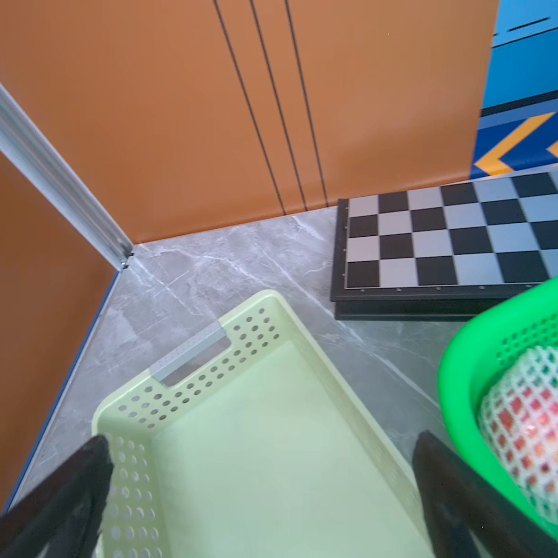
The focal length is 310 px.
Q1. How far off are the gripper fingertips from the empty pale green basket at (262, 387)? (Unit: centimetres)
A1. About 25.4 centimetres from the empty pale green basket at (262, 387).

